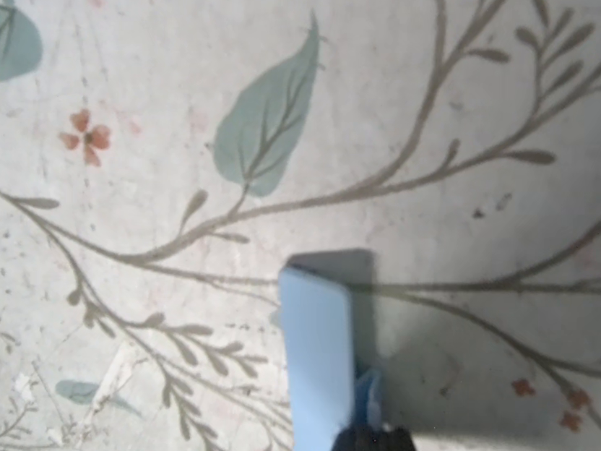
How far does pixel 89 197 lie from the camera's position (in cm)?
11.1

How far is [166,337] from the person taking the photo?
12.0 cm

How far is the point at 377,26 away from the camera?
7.5cm

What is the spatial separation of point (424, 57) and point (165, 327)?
0.08 meters

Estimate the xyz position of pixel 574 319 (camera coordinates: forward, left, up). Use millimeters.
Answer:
(82, -49, -16)

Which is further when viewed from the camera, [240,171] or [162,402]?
[162,402]

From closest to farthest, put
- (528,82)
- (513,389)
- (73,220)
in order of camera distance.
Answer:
(528,82) < (513,389) < (73,220)

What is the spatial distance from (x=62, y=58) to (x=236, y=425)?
8.3 centimetres

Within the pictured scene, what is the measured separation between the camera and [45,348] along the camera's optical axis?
136 millimetres

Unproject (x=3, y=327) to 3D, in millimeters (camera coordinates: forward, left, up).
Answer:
(138, 72, -23)

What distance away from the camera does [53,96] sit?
10.4 centimetres

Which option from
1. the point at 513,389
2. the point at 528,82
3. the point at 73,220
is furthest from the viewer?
the point at 73,220

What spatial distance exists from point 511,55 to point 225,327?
0.256ft

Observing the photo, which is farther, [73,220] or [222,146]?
[73,220]

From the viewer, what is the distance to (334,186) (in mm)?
89

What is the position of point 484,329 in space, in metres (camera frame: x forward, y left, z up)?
(0.089, -0.035, -0.018)

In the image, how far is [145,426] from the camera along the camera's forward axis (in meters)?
0.13

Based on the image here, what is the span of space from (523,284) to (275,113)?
53mm

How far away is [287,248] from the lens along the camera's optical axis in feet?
0.32

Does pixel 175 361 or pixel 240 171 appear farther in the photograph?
pixel 175 361

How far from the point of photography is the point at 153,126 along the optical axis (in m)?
0.10

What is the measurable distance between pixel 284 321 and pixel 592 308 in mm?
59
